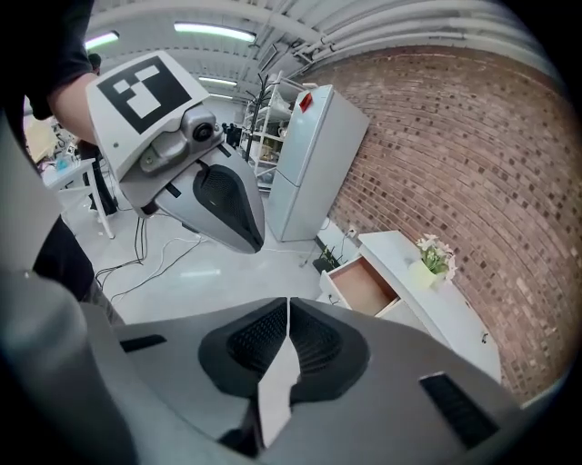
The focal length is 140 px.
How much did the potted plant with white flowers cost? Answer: The photo doesn't show its price, so I can't tell.
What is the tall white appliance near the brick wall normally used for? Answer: It is normally used to keep food and drinks cold.
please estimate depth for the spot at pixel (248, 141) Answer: 156.4 cm
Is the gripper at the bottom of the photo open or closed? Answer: Closed, around something thin and white
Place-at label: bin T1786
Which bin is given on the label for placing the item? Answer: Bin T1786
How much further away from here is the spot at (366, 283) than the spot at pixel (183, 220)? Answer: 60.9 cm
